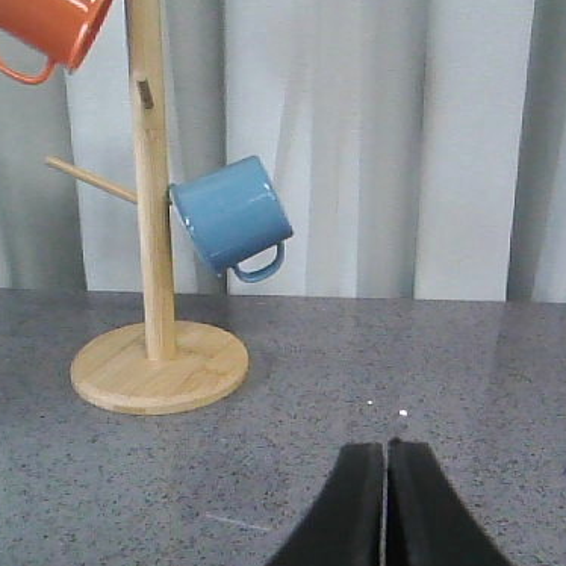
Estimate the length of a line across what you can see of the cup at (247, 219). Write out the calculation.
True size ≈ 6.5 cm
Opposite edges: (194, 243), (280, 205)
Size in pixels = √((280 - 194)² + (243 - 205)²) = 94 px
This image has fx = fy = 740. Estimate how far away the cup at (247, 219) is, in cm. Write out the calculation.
Depth = focal length · true size / size in pixels = 740 · 6.5 / 94 = 51.2 cm
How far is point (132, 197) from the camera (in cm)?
52.4
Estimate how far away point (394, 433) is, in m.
0.532
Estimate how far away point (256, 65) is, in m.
0.644
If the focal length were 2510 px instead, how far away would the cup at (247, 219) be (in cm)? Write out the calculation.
Depth = focal length · true size / size in pixels = 2510 · 6.5 / 94 = 173.6 cm
